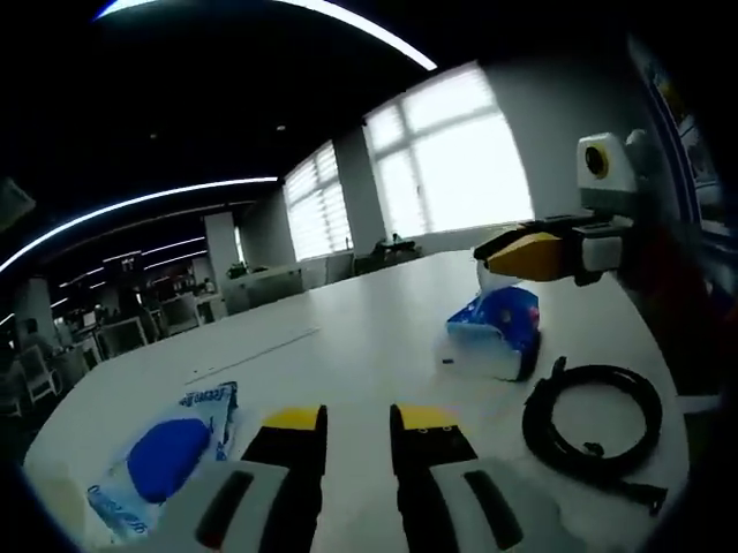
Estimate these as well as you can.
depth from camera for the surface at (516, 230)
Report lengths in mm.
Depth: 157 mm.
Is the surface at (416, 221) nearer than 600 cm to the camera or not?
yes
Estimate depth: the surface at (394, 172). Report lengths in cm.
I'd estimate 265.1 cm.
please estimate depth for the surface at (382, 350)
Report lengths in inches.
The depth is 13.2 in.
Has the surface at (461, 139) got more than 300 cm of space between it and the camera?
no
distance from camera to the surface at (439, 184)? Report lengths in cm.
Looks like 231.7 cm.
